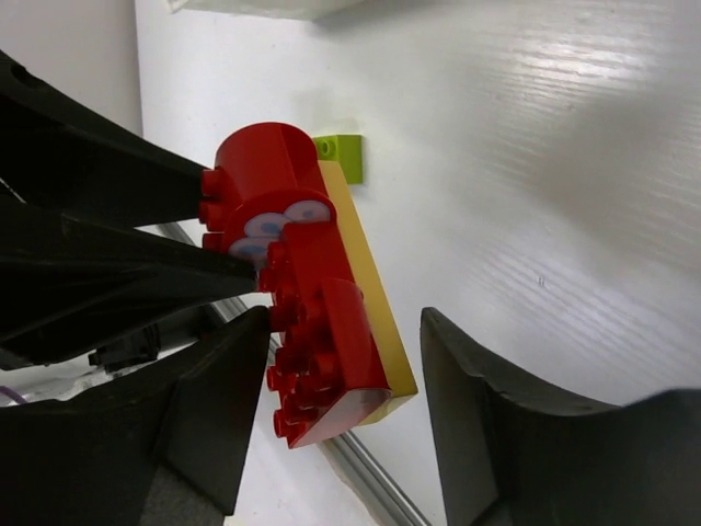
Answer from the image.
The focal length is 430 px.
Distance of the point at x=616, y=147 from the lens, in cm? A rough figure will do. 16 cm or so.
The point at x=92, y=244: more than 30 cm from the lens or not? no
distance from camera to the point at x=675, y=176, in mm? The depth is 148 mm.
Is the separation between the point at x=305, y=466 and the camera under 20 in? yes
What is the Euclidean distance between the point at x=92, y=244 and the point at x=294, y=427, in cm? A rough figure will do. About 8 cm.
